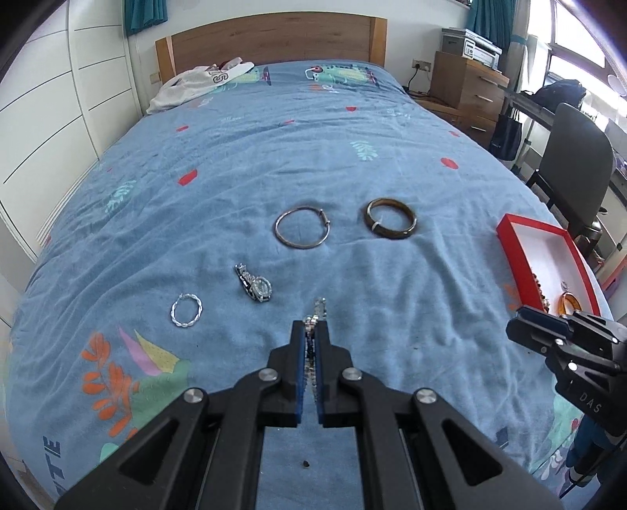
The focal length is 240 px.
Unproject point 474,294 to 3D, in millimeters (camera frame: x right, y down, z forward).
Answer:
(194, 35, 235)

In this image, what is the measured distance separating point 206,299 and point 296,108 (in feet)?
2.19

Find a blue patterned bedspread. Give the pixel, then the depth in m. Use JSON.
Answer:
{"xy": [352, 165], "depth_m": 0.401}

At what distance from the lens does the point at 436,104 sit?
1.19 meters

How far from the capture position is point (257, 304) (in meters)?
0.24

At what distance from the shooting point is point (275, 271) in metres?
0.27

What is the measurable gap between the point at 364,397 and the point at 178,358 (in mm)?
211

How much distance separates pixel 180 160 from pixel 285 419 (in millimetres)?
534

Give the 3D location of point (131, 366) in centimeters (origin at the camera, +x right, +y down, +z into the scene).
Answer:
(-19.5, 11.1, 19.1)

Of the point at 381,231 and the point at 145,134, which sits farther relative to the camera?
the point at 145,134

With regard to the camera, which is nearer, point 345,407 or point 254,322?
point 345,407

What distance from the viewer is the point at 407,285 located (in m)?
0.25

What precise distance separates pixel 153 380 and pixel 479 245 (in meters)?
0.44

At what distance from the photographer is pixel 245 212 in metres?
0.32

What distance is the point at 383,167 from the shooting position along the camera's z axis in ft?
1.32

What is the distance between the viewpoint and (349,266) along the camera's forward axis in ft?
0.87

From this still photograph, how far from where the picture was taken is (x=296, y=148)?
1.440 feet

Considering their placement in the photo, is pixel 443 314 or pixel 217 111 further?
pixel 217 111
